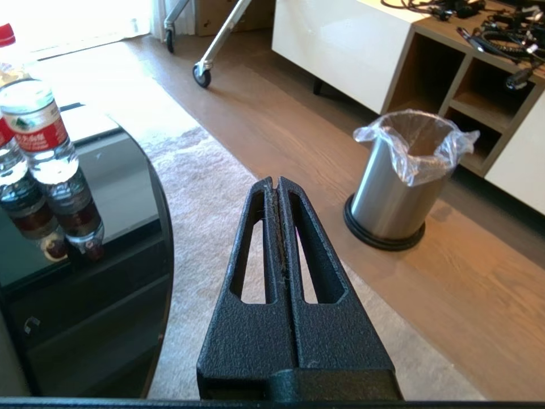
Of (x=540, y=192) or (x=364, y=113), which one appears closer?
(x=540, y=192)

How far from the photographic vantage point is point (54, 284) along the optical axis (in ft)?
1.29

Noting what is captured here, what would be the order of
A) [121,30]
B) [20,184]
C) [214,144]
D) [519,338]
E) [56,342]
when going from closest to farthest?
[56,342] → [20,184] → [519,338] → [214,144] → [121,30]

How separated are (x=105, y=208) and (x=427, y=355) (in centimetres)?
75.2

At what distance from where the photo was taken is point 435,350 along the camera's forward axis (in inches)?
33.67

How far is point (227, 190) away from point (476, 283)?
2.395ft

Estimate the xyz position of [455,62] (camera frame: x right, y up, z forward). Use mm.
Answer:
(618, 482, 1318)

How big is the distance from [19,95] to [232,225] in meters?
0.71

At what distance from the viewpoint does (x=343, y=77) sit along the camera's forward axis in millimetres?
1394

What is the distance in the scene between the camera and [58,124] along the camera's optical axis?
1.442 feet

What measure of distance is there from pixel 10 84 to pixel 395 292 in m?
0.90

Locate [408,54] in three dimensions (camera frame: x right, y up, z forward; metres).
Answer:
(0.406, 0.451, 1.154)

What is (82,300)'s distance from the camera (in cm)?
38.3

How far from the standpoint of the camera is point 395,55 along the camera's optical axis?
117.8 centimetres

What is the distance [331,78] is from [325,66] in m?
0.05

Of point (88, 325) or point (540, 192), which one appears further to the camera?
point (540, 192)

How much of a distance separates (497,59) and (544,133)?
0.21m

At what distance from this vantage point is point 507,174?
106.0 cm

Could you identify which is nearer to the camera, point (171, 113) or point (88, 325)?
point (88, 325)

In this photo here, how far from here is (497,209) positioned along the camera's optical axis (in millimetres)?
1190

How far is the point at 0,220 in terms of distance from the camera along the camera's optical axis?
1.454 ft

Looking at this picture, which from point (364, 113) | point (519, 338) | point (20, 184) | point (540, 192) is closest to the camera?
point (20, 184)

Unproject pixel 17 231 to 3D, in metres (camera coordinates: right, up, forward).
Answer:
(-0.318, -0.034, 0.435)
